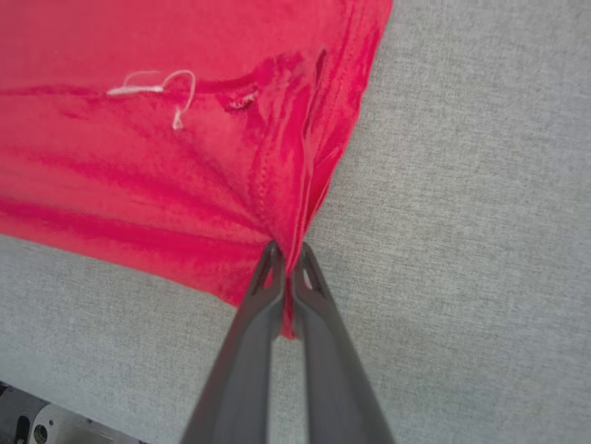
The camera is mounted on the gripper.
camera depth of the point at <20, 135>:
15.9 cm
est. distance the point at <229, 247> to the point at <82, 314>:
9.9 cm
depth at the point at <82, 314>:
16.3 cm
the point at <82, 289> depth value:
16.1 cm
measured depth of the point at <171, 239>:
15.3 cm
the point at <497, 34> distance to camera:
14.1 cm
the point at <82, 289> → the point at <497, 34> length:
24.7 cm
